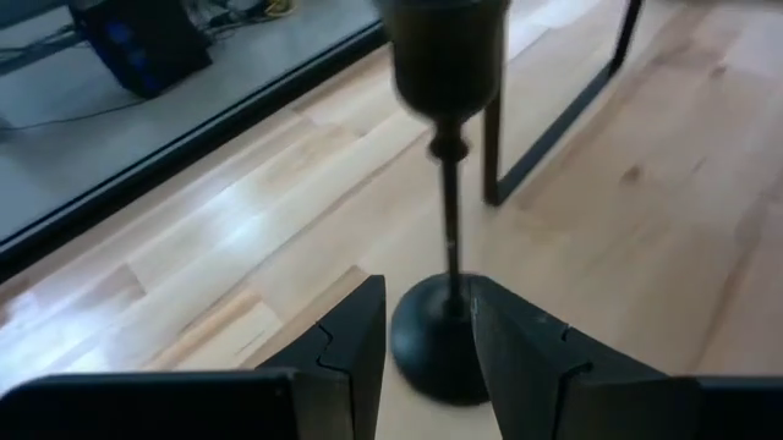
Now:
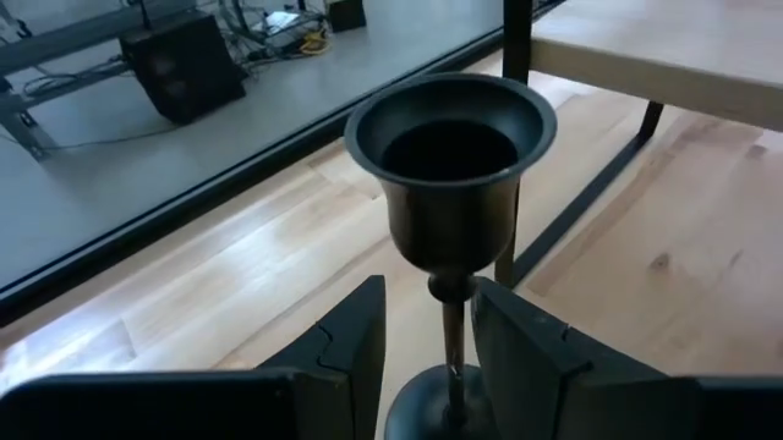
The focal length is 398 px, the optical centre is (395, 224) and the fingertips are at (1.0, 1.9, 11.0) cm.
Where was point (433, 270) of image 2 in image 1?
[431, 116]
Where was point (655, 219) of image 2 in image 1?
[627, 136]
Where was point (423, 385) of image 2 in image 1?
[423, 291]
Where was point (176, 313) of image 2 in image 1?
[181, 252]
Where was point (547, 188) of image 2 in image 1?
[527, 116]
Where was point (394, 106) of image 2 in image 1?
out of view
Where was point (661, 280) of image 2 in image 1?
[632, 189]
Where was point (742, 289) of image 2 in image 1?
[703, 190]
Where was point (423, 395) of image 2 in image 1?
[424, 295]
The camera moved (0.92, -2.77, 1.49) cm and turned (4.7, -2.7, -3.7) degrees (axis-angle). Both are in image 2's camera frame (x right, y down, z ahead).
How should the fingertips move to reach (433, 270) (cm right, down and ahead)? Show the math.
In image 1: (431, 116)
Lens distortion: small
Without the rotation = (431, 116) rotated by (-4.7, 2.7, 3.7) degrees = (455, 153)
Parallax in y = 153 - 270 = -117 px
Pixels from centre = 153 - 224 = -71 px
Depth = (focal length × move down - pixels from centre × move ahead) / parallax = (398 × (-2.77) - (-71) × 1.49) / (-117) = (-1102.46 - (-105.79)) / (-117) = -996.67 / (-117) = 8.5 cm
Right of the camera = (x - centre x) × depth / focal length = (433 - 395) × 8.5 / 398 = 0.8 cm
Down from the camera = (y - centre y) × depth / focal length = (270 - 224) × 8.5 / 398 = 1.0 cm
From the fingertips = (right, down, depth) - fingertips = (0.8, 1.0, 8.5) - (1.0, 1.9, 11.0) = (-0.2, -0.9, -2.5) cm
Is that point where the fingertips would close? maybe
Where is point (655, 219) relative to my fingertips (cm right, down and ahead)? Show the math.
In image 1: (627, 136)
Lens distortion: small
Without the rotation = (627, 136) rotated by (-4.7, 2.7, 3.7) degrees = (654, 184)
Parallax in y = 184 - 219 = -35 px
Pixels from centre = 184 - 224 = -40 px
Depth = (focal length × move down - pixels from centre × move ahead) / parallax = (398 × (-2.77) - (-40) × 1.49) / (-35) = (-1102.46 - (-59.6)) / (-35) = -1042.86 / (-35) = 29.8 cm
Right of the camera ≈ 19.7 cm
Down from the camera ≈ -0.4 cm
From the fingertips = (right, down, depth) - fingertips = (19.7, -0.4, 29.8) - (1.0, 1.9, 11.0) = (18.7, -2.3, 18.8) cm
Is that point where the fingertips would close? no
